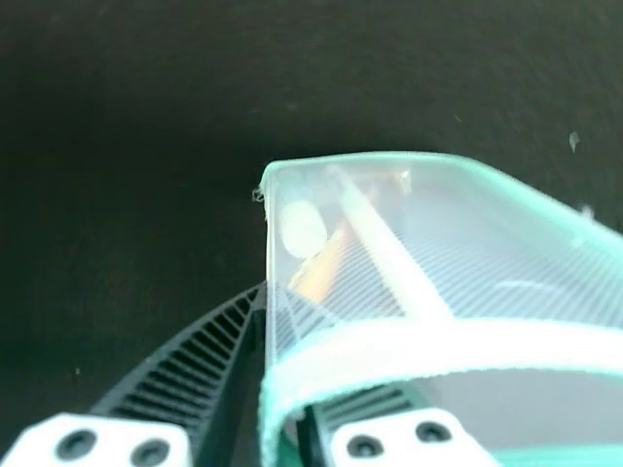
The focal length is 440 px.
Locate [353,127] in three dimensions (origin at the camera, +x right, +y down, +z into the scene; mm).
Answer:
(27, -52, 229)

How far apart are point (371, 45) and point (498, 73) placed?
0.067 m

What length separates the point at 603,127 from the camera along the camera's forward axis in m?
0.230

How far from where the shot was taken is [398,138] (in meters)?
0.231

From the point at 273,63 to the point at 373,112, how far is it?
2.22 inches

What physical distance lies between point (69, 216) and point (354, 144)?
154 mm

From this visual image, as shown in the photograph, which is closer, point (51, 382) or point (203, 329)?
point (203, 329)

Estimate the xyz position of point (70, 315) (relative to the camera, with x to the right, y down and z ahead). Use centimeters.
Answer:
(-12.4, 4.7, 24.0)

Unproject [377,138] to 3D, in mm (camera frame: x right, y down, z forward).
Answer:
(40, -46, 230)

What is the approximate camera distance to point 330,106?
0.227 m

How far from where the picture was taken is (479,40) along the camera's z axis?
224mm

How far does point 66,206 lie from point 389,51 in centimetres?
18.5

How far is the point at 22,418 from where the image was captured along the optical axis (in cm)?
24.9

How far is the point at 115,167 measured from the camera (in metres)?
0.231

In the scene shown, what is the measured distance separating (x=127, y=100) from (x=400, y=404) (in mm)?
203

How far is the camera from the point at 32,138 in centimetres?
22.7

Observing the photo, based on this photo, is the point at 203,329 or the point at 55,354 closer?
the point at 203,329

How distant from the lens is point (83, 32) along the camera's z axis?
0.220 metres

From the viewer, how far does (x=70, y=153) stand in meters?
0.229

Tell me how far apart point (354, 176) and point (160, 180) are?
102mm

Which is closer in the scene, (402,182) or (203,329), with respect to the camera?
(203,329)
